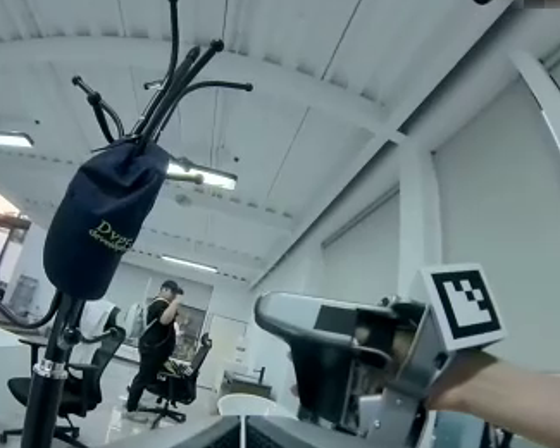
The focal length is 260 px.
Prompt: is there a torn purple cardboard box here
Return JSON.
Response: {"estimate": false}

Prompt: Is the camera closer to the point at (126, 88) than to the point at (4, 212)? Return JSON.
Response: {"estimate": true}

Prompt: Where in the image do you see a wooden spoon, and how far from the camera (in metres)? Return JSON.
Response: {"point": null, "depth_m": null}

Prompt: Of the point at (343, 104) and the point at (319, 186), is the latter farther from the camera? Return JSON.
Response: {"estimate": true}

